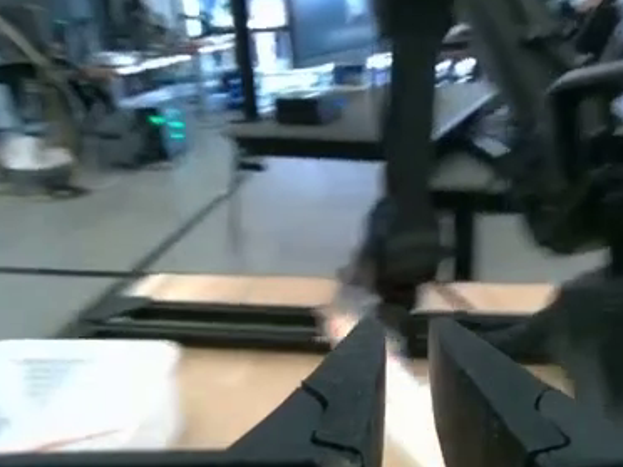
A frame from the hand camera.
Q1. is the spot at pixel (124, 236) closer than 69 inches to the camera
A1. no

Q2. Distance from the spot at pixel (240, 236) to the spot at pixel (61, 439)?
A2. 106.2 inches

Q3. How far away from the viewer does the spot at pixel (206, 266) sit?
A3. 112.7 inches

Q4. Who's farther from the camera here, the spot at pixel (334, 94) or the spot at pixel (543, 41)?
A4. the spot at pixel (334, 94)

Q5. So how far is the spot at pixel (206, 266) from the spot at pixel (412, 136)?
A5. 97.1 inches

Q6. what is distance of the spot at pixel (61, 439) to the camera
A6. 20.2 inches

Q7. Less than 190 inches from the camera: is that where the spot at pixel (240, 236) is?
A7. yes

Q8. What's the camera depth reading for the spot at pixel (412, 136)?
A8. 19.4 inches

